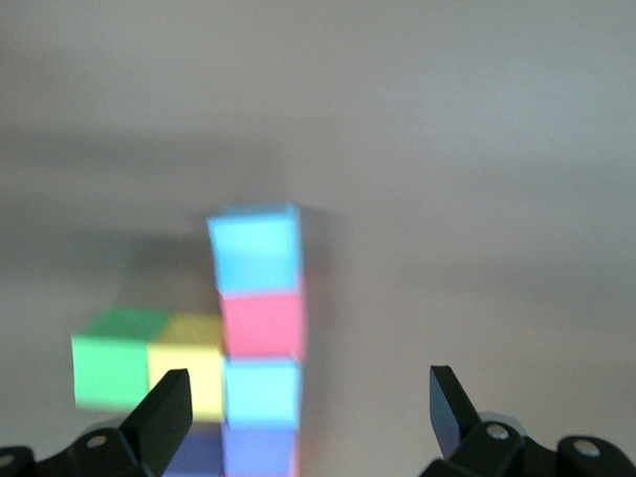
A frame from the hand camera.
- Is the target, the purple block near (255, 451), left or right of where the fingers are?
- For the purple block near (255, 451), it's left.
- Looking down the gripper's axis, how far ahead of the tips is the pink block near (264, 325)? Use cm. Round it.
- 16 centimetres in the pointing direction.
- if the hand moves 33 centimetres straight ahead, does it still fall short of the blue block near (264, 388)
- No.
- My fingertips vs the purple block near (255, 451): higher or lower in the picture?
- The fingertips are higher in the picture.
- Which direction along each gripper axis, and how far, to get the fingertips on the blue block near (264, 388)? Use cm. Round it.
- It's 5 centimetres to the left, 9 centimetres down and 16 centimetres forward.
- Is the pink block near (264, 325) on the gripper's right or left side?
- For the pink block near (264, 325), it's left.
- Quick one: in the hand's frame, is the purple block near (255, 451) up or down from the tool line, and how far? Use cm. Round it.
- Move the gripper 15 centimetres down.
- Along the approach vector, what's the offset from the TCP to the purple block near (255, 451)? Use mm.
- 166 millimetres in the pointing direction.
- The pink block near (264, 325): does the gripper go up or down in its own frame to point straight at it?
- To aim directly at the pink block near (264, 325), the end effector must shift, in its own frame, down.
